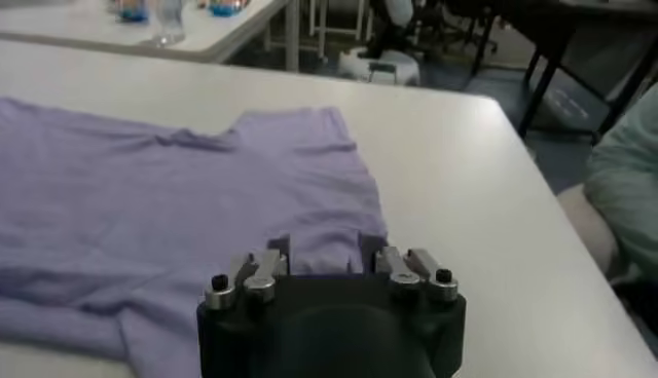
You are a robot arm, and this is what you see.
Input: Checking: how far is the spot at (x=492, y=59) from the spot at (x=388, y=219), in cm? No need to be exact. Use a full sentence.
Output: Between the spot at (x=492, y=59) and the spot at (x=388, y=219), the distance is 368 centimetres.
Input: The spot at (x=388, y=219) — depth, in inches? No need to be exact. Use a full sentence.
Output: The spot at (x=388, y=219) sits 14 inches from the camera.
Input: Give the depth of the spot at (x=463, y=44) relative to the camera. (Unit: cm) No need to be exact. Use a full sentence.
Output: The camera sees the spot at (x=463, y=44) at a depth of 373 centimetres.
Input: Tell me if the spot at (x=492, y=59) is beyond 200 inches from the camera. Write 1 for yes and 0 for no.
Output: 0
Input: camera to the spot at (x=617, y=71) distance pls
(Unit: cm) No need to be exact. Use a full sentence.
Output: The depth of the spot at (x=617, y=71) is 198 centimetres.
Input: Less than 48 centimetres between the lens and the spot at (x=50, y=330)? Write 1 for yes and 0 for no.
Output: 1
